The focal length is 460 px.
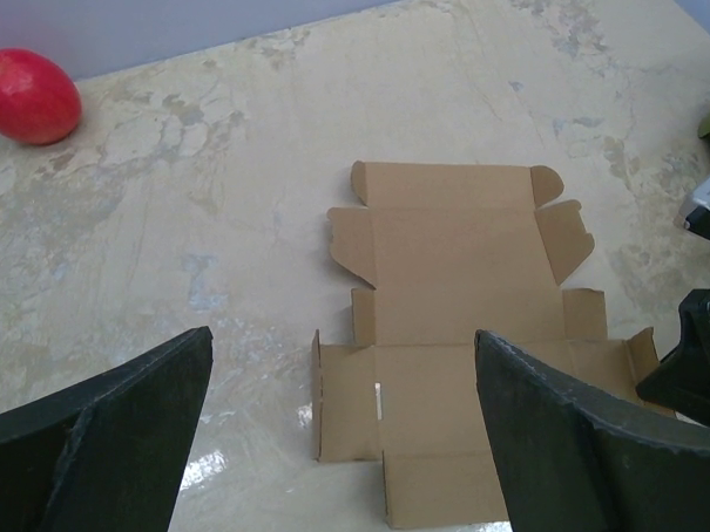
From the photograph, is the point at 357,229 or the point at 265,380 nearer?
the point at 265,380

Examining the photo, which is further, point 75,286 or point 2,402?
point 75,286

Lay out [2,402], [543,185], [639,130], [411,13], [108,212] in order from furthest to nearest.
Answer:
1. [411,13]
2. [639,130]
3. [543,185]
4. [108,212]
5. [2,402]

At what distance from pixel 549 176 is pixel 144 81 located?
0.436 metres

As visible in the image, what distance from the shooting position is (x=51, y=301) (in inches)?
14.87

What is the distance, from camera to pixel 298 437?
35.5 cm

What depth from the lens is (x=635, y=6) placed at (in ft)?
2.064

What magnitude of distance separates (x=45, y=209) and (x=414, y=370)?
1.169ft

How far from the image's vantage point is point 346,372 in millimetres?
379

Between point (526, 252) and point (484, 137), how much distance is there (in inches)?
5.58

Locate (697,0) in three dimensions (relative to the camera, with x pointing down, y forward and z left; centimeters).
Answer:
(-40.4, 67.3, -52.0)

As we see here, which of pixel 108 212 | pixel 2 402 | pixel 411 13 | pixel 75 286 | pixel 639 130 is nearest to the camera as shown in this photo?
pixel 2 402

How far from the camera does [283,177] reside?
0.450 metres

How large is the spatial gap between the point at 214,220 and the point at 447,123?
0.271 m

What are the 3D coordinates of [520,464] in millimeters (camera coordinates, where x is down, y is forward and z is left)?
(46, 103, -38)

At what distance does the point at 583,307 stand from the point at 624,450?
40.6 cm

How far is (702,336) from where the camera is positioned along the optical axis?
0.272 meters

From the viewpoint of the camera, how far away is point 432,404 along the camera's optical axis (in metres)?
0.376

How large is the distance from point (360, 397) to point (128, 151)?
32.0 cm

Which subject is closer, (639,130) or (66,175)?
(66,175)

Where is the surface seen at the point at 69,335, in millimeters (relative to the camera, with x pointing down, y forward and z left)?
(56, 368, 228)

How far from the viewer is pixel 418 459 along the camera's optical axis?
14.06 inches

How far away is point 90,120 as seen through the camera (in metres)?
0.454
